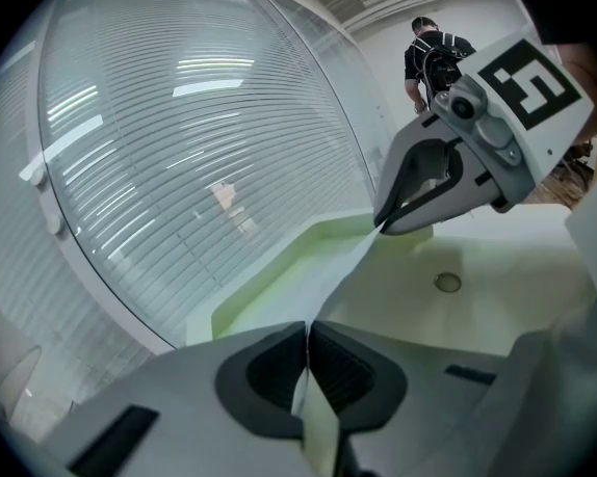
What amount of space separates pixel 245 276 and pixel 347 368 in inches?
7.83

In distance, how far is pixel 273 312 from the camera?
8.20 inches

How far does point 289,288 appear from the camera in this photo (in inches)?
9.43

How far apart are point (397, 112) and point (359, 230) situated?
2207 mm

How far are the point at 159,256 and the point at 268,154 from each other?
0.337 meters

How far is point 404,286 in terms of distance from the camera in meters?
0.149

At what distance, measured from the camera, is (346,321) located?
15.8 cm

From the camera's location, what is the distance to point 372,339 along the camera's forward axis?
7.0 centimetres

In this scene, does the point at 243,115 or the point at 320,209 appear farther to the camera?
the point at 320,209

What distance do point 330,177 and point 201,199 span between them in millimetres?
435

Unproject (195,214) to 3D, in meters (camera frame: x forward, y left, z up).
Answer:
(0.272, 0.197, 0.047)

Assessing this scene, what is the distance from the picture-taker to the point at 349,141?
2.174 feet

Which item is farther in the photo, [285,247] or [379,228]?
[285,247]

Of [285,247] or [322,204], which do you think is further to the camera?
[322,204]

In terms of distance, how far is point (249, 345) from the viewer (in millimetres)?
64

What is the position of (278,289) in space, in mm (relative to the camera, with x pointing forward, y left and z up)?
(249, 34, -84)

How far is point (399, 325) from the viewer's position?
0.400ft
